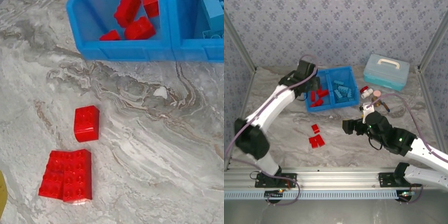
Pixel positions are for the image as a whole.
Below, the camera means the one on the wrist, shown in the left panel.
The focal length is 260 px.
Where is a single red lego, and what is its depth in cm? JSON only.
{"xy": [86, 123], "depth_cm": 37.0}
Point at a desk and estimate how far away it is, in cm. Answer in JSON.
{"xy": [215, 121], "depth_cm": 33.0}
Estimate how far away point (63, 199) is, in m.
0.327
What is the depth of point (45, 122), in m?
0.423
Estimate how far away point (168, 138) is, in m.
0.339
